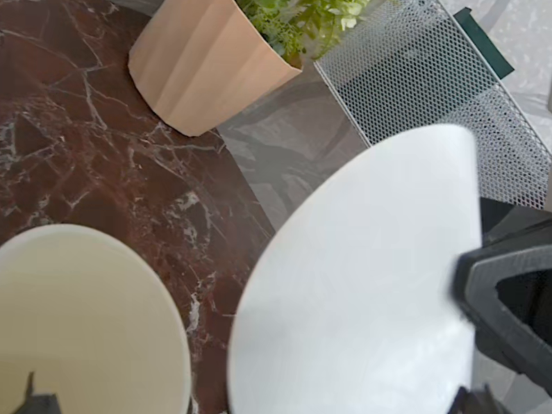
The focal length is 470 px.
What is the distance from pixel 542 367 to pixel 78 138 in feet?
1.441

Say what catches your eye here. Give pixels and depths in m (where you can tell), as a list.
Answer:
- open milk tea cup [67, 350]
- leak-proof paper [350, 328]: 0.147 m

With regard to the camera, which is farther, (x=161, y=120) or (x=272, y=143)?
(x=272, y=143)

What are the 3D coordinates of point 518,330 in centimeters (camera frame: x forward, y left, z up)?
(18.2, -8.9, -4.1)

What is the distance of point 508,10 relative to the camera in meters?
0.674

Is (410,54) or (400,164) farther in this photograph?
(410,54)

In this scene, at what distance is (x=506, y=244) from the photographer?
0.593 ft

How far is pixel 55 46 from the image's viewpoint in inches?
20.51

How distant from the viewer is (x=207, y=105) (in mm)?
615

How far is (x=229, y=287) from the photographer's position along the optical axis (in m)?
0.572

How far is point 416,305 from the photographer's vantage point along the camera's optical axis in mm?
161

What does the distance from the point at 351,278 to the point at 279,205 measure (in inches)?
26.86

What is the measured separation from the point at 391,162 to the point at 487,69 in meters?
0.544

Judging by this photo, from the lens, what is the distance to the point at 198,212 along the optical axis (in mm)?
600

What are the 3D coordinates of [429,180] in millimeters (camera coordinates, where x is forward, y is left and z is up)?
(153, -49, 9)

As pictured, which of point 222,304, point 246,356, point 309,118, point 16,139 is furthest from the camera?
point 309,118

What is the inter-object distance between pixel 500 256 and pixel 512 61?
2.024 feet

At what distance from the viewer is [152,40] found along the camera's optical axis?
0.600m
